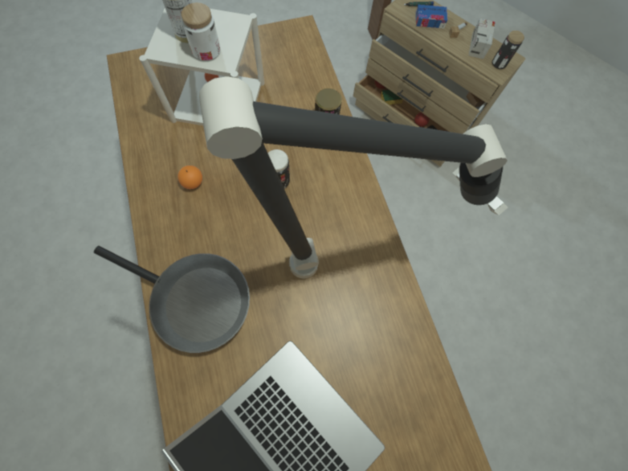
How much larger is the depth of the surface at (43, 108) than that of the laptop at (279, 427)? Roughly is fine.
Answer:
~1.28 m
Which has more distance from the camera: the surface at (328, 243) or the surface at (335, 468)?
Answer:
The surface at (328, 243)
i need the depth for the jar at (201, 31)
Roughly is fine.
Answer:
~0.85 m
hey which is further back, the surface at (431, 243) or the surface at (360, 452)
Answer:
The surface at (431, 243)
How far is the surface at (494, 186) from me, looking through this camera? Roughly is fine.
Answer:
~0.69 m
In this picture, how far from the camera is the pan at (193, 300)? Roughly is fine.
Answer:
~0.97 m
